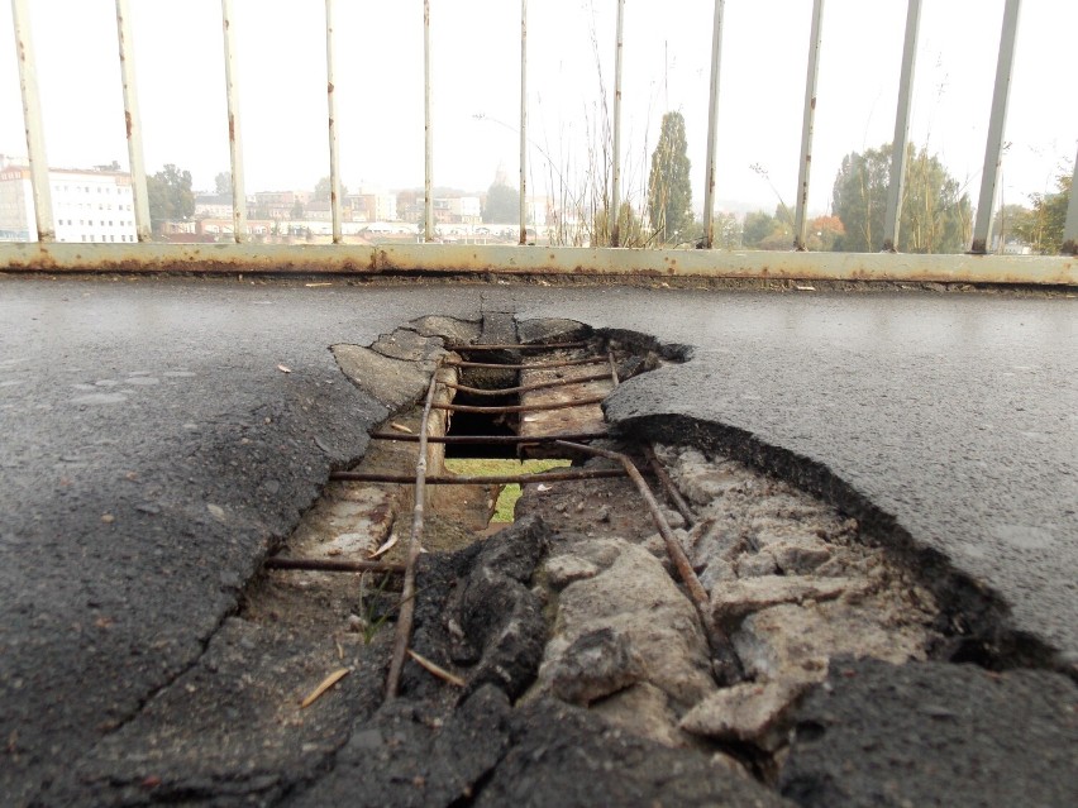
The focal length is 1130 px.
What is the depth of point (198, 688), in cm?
43.9
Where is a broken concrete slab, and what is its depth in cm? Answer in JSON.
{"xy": [745, 713], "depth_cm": 40.9}
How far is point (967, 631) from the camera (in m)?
0.448
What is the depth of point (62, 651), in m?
0.430
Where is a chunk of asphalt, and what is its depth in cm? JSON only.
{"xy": [481, 613], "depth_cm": 51.1}
